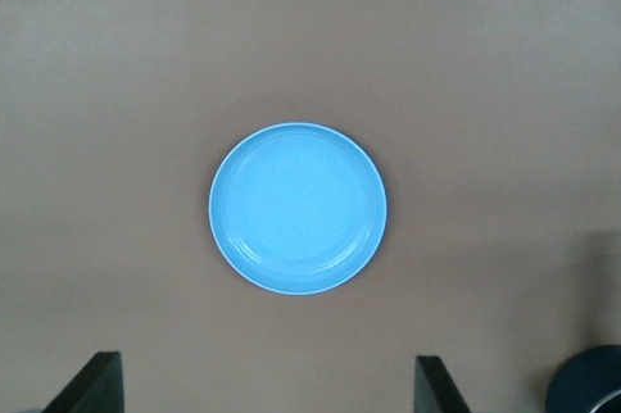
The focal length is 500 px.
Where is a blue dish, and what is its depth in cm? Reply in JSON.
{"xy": [298, 208], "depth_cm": 57.3}
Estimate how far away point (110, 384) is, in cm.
14.2
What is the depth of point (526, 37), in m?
0.539
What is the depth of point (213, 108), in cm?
56.0
